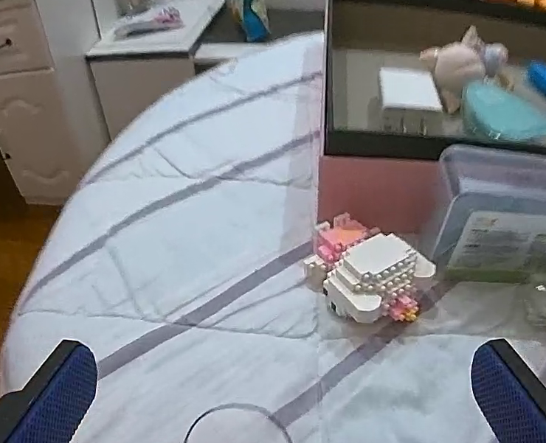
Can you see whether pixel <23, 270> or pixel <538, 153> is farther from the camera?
Pixel <23, 270>.
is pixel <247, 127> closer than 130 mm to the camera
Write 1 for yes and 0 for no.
0
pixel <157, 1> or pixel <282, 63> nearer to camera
Pixel <282, 63>.
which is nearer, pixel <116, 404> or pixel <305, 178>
Pixel <116, 404>.
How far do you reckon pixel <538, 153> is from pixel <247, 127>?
179 mm.
